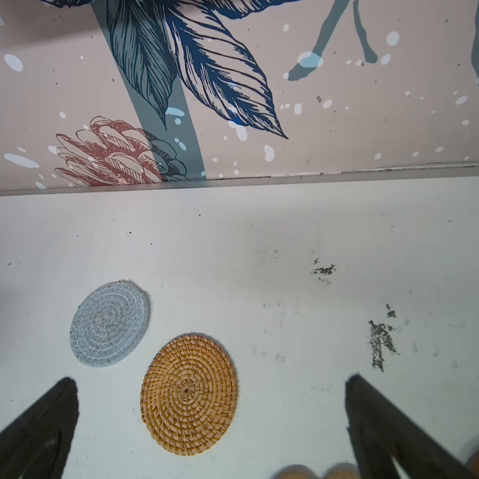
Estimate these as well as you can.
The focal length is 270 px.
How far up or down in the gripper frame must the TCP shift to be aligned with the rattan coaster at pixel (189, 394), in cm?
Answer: You'd move 18.5cm down.
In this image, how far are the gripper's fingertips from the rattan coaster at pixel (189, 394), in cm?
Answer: Distance is 22.5cm.
